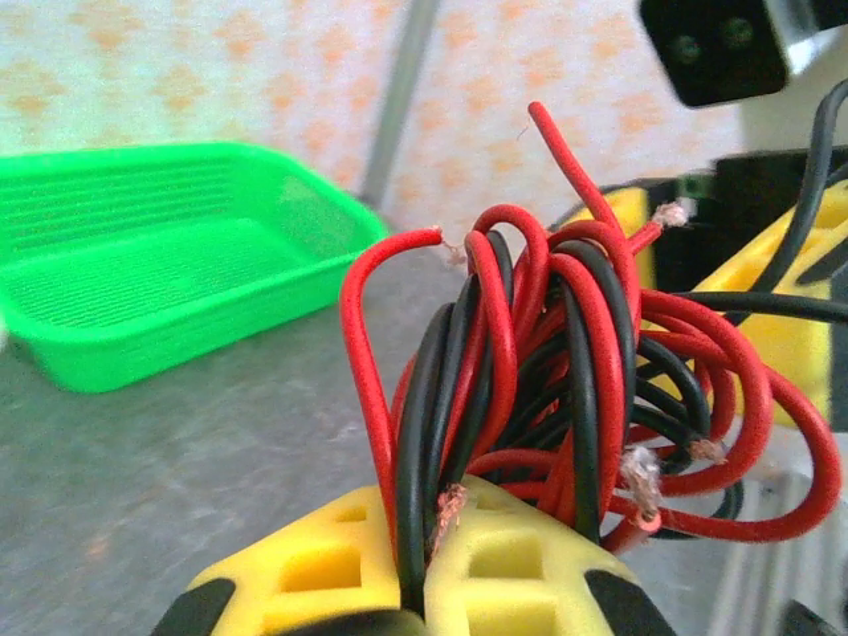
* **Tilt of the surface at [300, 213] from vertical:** 11 degrees
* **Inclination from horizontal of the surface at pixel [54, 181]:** 79 degrees
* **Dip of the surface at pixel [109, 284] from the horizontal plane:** 0 degrees
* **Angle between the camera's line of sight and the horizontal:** 34 degrees
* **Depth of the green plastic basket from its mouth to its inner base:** 9.3 cm
